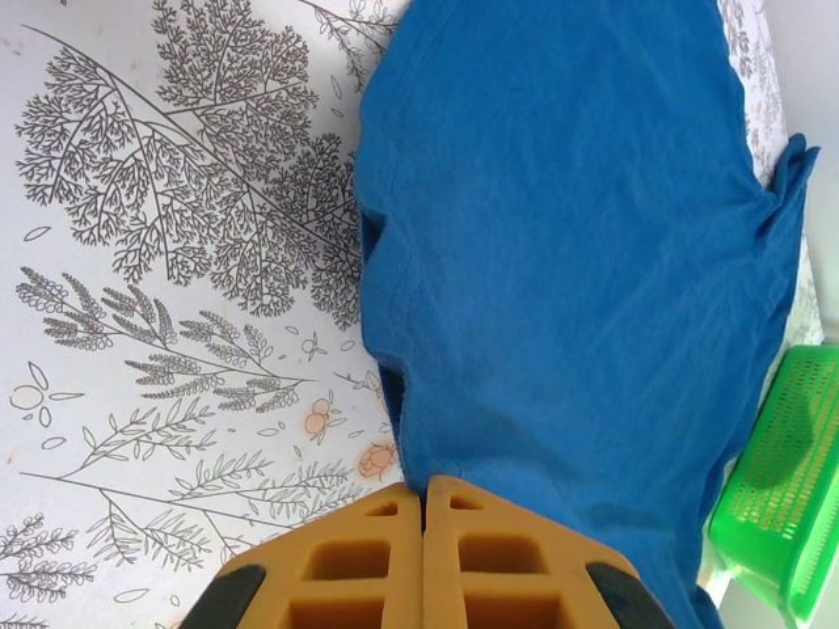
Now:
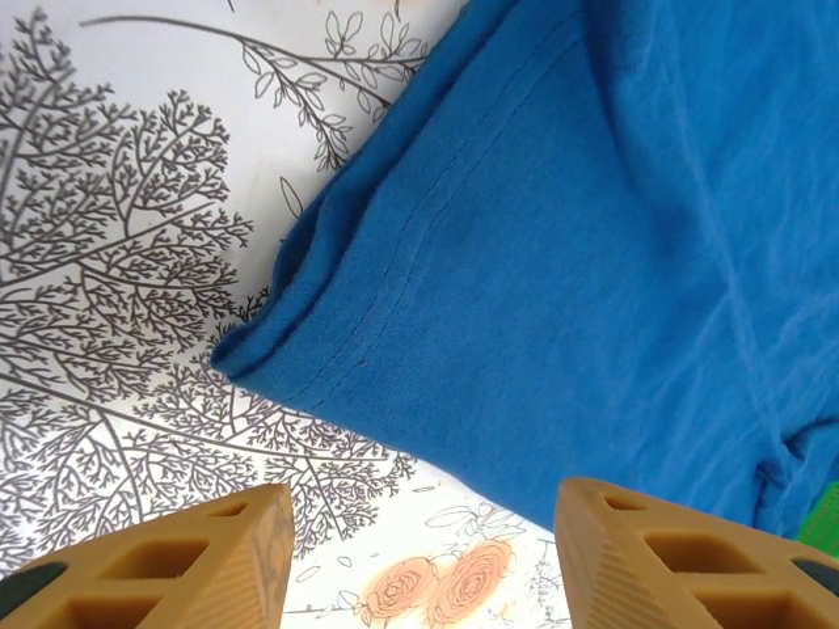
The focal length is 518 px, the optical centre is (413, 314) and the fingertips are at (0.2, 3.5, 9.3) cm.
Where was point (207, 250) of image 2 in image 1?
[298, 107]
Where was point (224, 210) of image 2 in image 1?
[306, 87]
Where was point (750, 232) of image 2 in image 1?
[612, 163]
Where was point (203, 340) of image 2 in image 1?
[295, 156]
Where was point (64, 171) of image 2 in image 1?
[244, 55]
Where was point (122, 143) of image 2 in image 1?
[266, 46]
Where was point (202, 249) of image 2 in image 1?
[296, 105]
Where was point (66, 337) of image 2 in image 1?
[237, 138]
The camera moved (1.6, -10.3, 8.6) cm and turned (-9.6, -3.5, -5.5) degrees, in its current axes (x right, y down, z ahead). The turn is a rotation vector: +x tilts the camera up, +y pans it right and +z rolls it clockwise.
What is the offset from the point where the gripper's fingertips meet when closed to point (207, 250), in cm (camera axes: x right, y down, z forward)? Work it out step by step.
In image 1: (298, 107)
Lens distortion: small
Without the rotation = (298, 107) rotated by (9.6, 3.5, 5.5) degrees = (348, -9)
Parallax in y = -9 - 250 = -259 px
Pixels from centre = -9 - 314 = -323 px
Depth = (focal length * move down - pixels from centre * move ahead) / parallax = (518 * (-10.3) - (-323) * 8.6) / (-259) = (-5335.4 - (-2777.8)) / (-259) = -2557.6 / (-259) = 9.9 cm
Right of the camera = (x - centre x) * depth / focal length = (207 - 413) * 9.9 / 518 = -3.9 cm
Down from the camera = (y - centre y) * depth / focal length = (250 - 314) * 9.9 / 518 = -1.2 cm
From the fingertips = (right, down, depth) - fingertips = (-3.9, -1.2, 9.9) - (0.2, 3.5, 9.3) = (-4.1, -4.7, 0.6) cm
Between the fingers? no
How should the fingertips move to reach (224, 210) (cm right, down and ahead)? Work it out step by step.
In image 1: (306, 87)
Lens distortion: small
Without the rotation = (306, 87) rotated by (9.6, 3.5, 5.5) degrees = (358, -32)
Parallax in y = -32 - 210 = -242 px
Pixels from centre = -32 - 314 = -346 px
Depth = (focal length * move down - pixels from centre * move ahead) / parallax = (518 * (-10.3) - (-346) * 8.6) / (-242) = (-5335.4 - (-2975.6)) / (-242) = -2359.8 / (-242) = 9.8 cm
Right of the camera = (x - centre x) * depth / focal length = (224 - 413) * 9.8 / 518 = -3.6 cm
Down from the camera = (y - centre y) * depth / focal length = (210 - 314) * 9.8 / 518 = -2.0 cm
From the fingertips = (right, down, depth) - fingertips = (-3.6, -2.0, 9.8) - (0.2, 3.5, 9.3) = (-3.8, -5.5, 0.5) cm
Between the fingers? no
